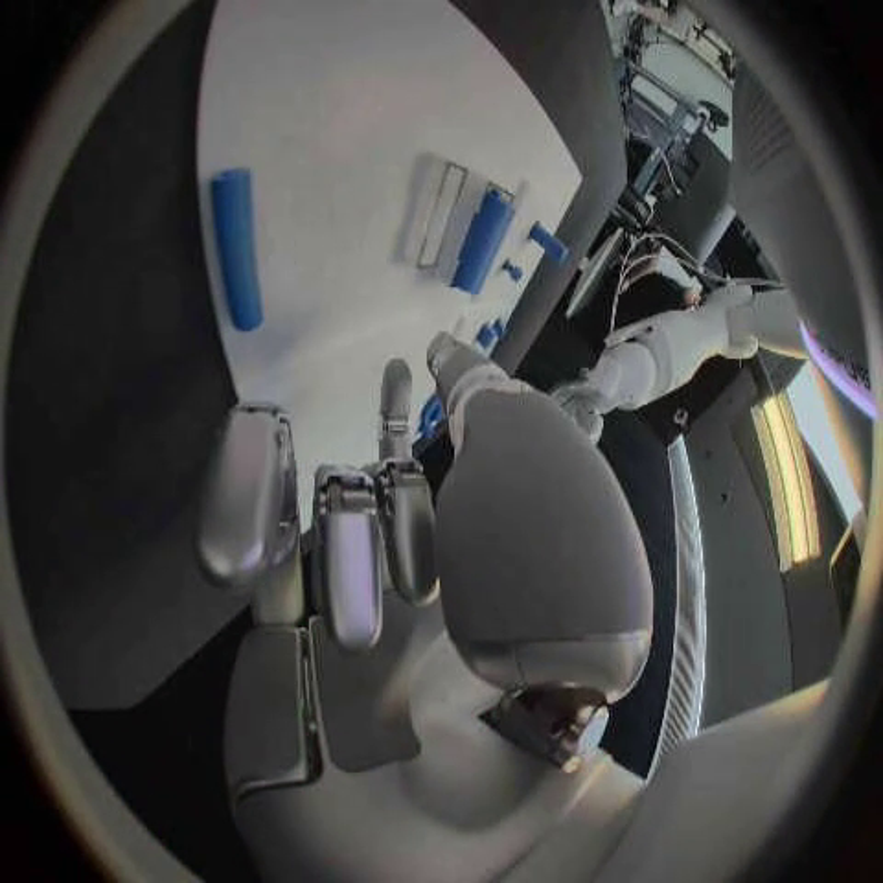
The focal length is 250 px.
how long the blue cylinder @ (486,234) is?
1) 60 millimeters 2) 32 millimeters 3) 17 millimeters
1
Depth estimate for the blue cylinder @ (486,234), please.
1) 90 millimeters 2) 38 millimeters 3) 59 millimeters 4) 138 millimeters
4
